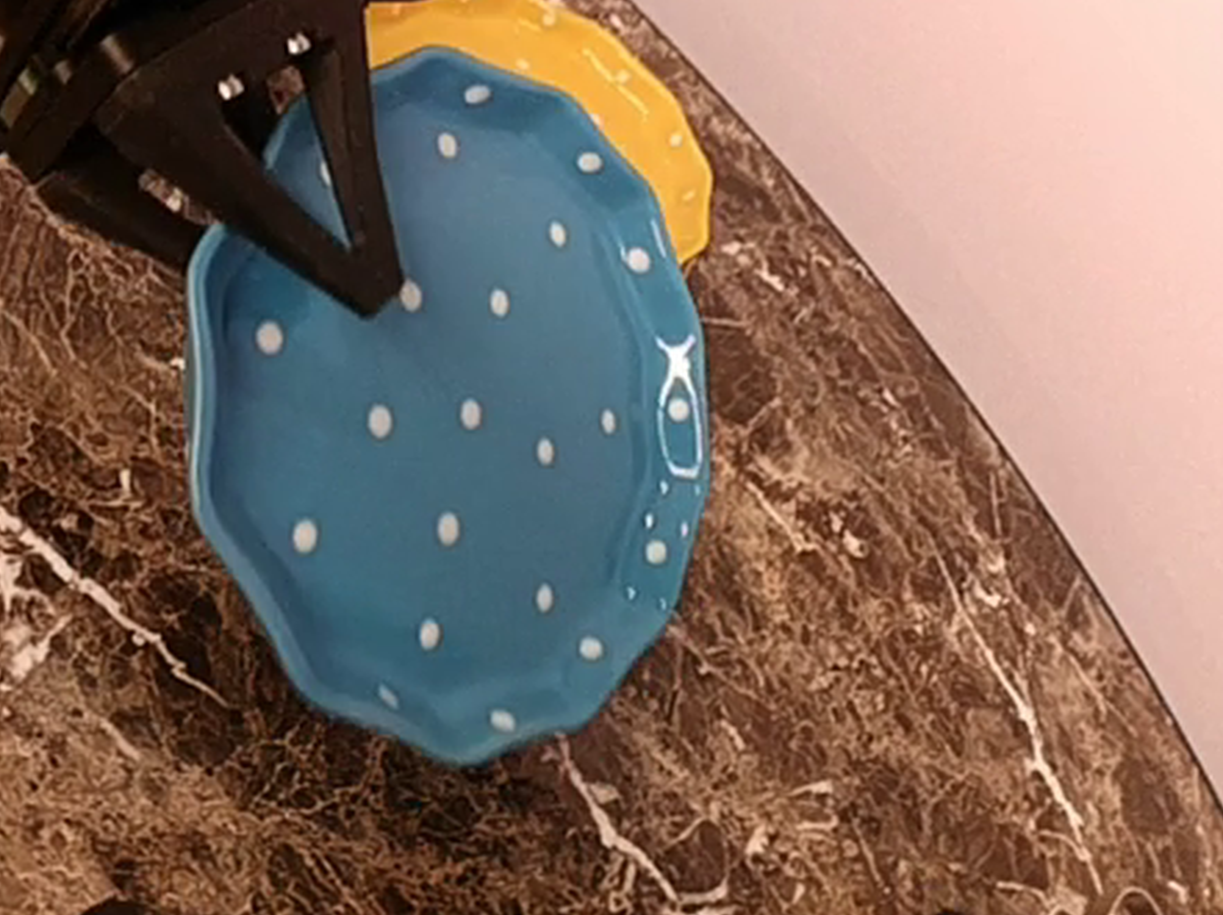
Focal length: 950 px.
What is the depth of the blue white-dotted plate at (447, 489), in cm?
25.9
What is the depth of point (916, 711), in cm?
43.3
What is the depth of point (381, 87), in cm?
23.5
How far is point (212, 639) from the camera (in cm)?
31.2
